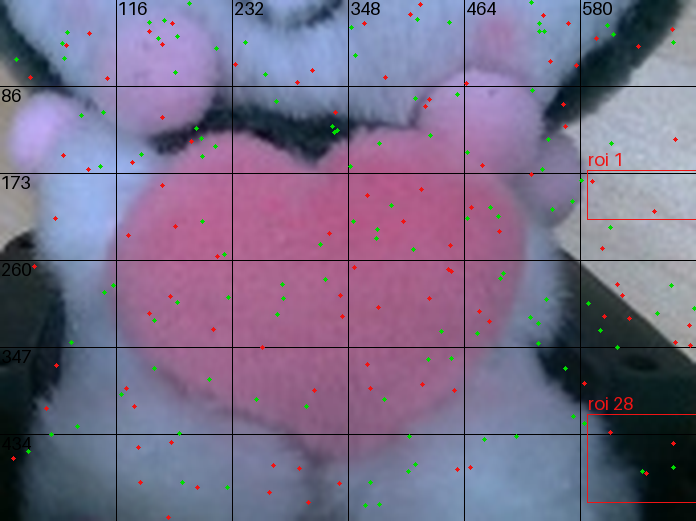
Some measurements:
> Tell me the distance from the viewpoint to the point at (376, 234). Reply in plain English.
67mm or so.
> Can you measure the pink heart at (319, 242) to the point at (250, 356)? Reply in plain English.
Around 10mm.
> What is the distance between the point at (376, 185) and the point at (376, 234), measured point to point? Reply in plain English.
It's about 4mm.
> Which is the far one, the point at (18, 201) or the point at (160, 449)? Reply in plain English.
The point at (18, 201).
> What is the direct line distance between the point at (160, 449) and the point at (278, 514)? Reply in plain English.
Around 10mm.
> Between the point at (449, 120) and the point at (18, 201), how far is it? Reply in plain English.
I'd say 121mm.
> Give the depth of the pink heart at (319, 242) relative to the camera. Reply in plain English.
I'd say 66mm.
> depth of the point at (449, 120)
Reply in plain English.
Estimated at 73mm.
